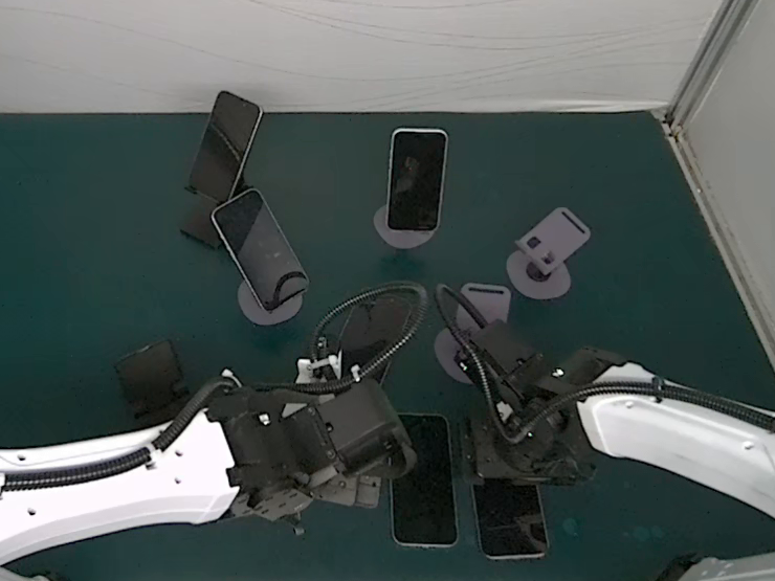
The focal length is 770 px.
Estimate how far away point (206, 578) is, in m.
0.808
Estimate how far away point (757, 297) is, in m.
1.089
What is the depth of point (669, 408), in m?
0.568
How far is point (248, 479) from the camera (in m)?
0.518
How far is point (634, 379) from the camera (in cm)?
61.4
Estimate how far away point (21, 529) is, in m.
0.438
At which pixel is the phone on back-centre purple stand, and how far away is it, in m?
(246, 222), 0.949 m
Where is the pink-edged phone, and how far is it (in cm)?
(358, 329), 99.0 cm
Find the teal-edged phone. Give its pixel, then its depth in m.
(422, 516), 0.873 m
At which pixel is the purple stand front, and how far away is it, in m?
(539, 268), 0.996 m
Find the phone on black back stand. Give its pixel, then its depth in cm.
(208, 176), 106.0 cm
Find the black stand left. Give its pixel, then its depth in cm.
(148, 374), 84.3 cm
